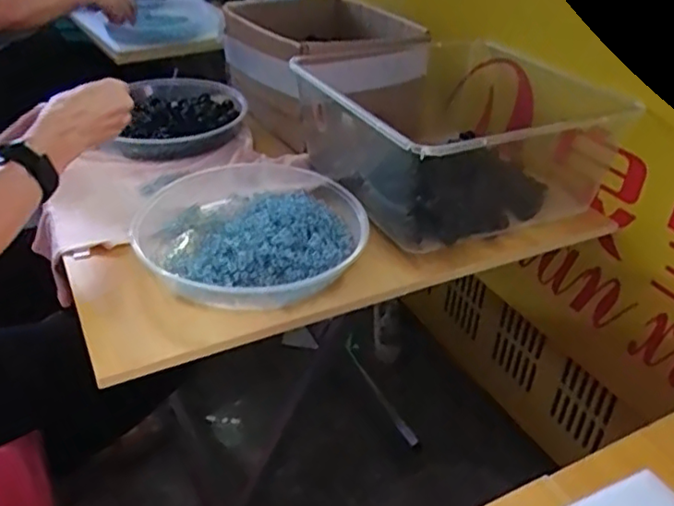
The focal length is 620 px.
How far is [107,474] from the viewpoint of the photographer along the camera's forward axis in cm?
123.0

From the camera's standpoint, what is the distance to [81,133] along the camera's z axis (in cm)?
82.8

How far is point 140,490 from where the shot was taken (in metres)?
1.213

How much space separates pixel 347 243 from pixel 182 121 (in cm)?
54.7

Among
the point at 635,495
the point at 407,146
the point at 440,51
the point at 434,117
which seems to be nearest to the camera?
the point at 635,495

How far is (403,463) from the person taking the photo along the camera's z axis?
119.9 centimetres

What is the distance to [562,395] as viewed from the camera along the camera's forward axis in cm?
109.7

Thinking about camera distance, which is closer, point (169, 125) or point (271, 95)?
point (271, 95)

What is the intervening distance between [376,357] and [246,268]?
2.864 ft

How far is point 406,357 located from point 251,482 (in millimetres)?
517

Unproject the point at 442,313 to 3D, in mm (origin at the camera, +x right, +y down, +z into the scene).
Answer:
(239, 137, 1409)

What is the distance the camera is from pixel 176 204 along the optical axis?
33.46 inches

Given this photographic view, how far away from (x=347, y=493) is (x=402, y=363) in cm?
34.8

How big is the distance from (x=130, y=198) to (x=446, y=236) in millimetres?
493

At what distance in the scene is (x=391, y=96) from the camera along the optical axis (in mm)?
1047

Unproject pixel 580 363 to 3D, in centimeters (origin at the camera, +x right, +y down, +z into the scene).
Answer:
(40.4, 18.3, 103.6)

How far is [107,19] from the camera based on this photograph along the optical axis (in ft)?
7.623

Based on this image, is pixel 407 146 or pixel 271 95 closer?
pixel 407 146

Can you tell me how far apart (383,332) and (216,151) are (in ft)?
2.311

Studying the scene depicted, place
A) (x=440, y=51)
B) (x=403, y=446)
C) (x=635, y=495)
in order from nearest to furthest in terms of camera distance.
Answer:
(x=635, y=495) < (x=440, y=51) < (x=403, y=446)

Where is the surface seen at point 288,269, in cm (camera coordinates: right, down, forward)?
(-5.2, 1.7, 67.0)

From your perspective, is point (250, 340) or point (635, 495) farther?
point (250, 340)

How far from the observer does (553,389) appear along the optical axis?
3.674 ft
